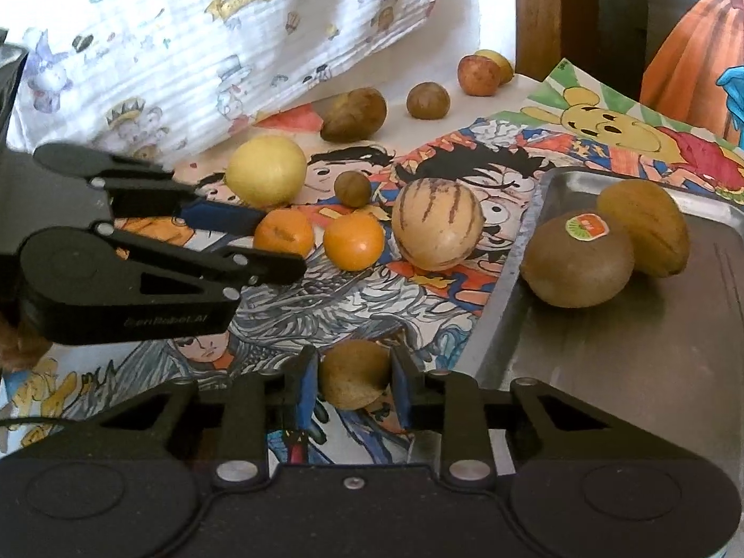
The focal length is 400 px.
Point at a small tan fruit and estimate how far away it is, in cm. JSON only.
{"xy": [352, 372], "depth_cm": 12.5}
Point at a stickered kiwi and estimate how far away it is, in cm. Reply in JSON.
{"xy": [574, 261], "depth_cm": 16.5}
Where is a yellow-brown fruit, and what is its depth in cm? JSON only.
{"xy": [646, 231], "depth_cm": 17.3}
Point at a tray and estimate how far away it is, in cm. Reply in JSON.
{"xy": [508, 261], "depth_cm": 21.0}
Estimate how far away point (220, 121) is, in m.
0.34
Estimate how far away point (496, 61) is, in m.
0.50
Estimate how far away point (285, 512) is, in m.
0.05
